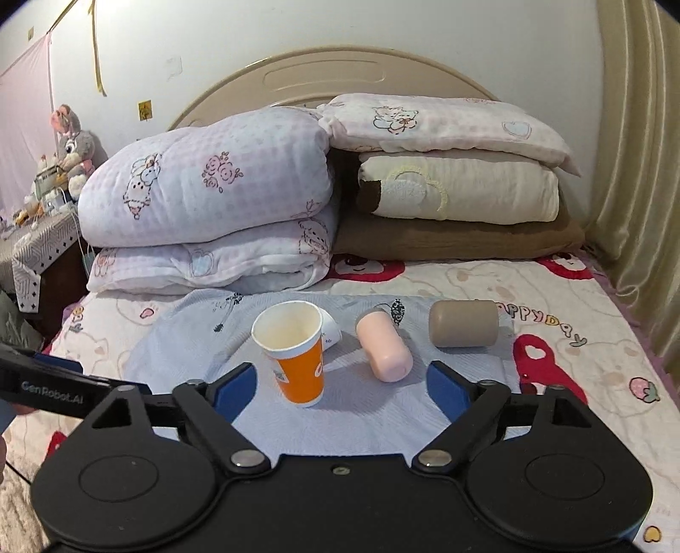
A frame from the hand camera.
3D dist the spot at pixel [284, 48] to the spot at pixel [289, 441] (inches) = 44
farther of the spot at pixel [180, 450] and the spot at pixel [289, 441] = spot at pixel [289, 441]
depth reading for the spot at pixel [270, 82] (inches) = 33
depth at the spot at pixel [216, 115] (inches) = 36
